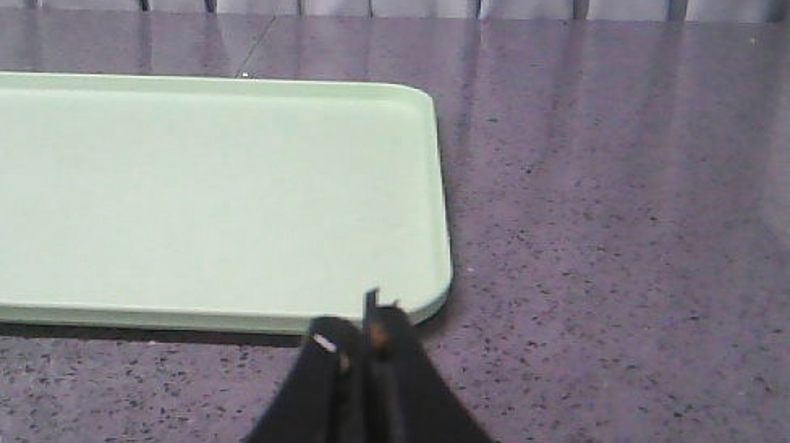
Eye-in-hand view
- fingertips to the tray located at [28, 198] under 400mm?
- yep
